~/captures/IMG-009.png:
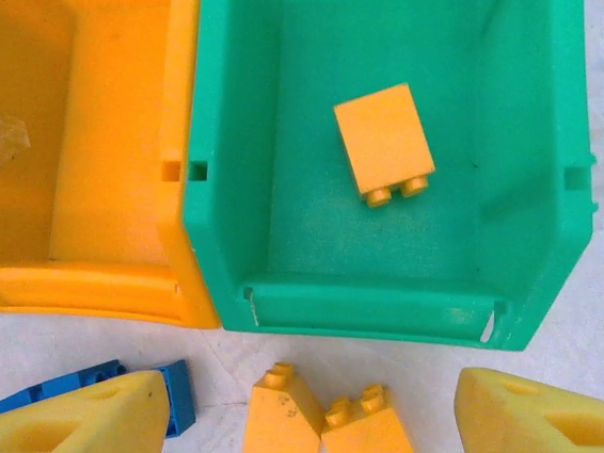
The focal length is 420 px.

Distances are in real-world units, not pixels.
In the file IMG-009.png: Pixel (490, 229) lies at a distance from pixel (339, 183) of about 7 cm.
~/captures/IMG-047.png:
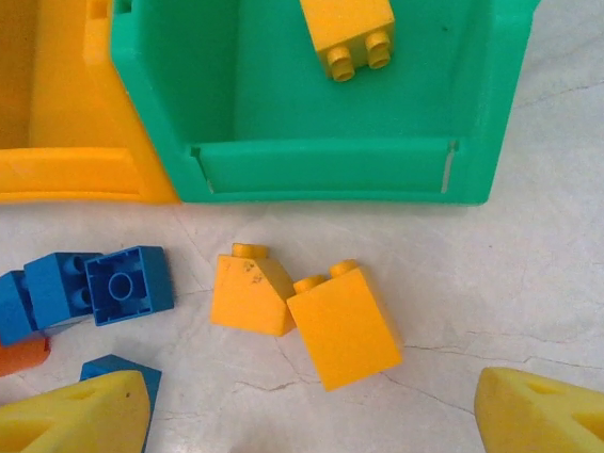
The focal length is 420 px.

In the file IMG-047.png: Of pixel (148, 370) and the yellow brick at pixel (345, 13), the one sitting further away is pixel (148, 370).
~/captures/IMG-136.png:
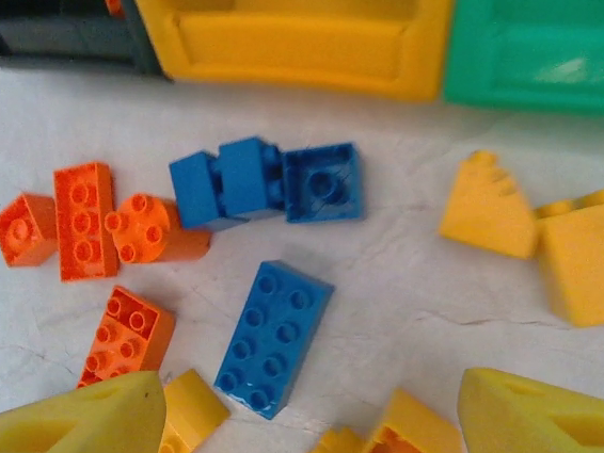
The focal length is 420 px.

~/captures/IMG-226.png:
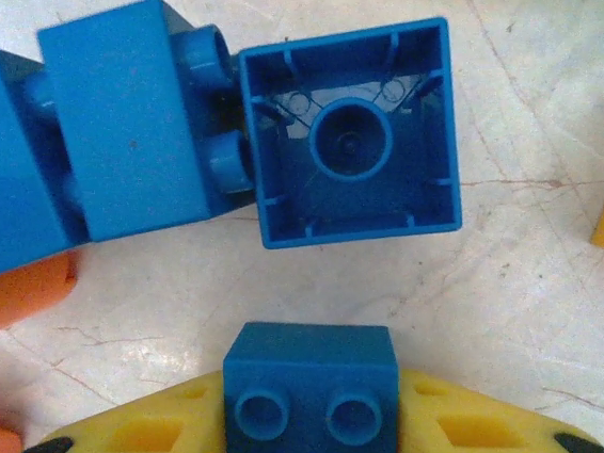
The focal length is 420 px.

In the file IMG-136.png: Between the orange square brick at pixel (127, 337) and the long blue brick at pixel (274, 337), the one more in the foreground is the long blue brick.
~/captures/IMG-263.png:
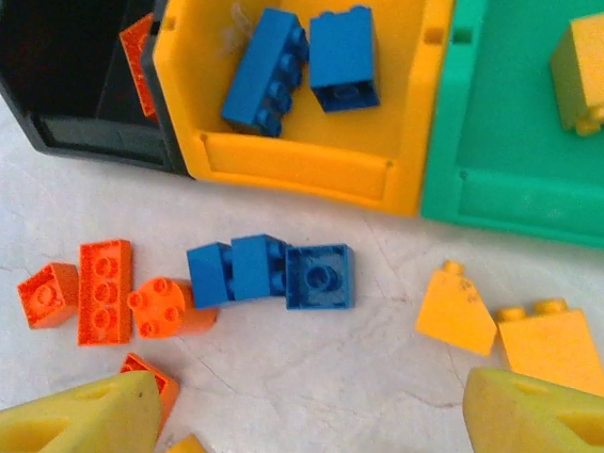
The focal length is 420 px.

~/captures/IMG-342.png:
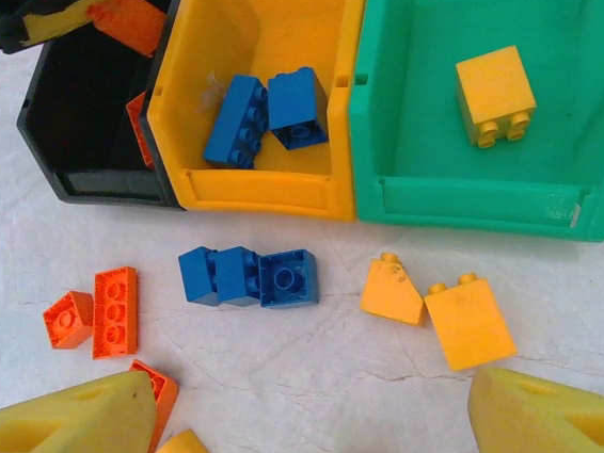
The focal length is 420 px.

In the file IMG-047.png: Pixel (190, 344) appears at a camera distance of 21 cm.
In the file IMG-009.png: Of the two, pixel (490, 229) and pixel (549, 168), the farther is pixel (490, 229).
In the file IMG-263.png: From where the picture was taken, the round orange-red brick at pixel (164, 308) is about 21 cm away.
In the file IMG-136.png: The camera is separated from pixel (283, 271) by 18 cm.
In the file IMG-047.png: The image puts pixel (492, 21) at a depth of 11 cm.
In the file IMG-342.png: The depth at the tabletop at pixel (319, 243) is 27 cm.
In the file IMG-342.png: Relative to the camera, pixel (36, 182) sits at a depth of 39 cm.
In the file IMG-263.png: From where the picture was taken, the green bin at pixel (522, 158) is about 20 cm away.
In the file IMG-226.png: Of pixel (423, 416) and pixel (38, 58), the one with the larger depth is pixel (38, 58).
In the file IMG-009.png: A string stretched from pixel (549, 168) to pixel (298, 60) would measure 14 cm.
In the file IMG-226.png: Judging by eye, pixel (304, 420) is 7 cm from the camera.
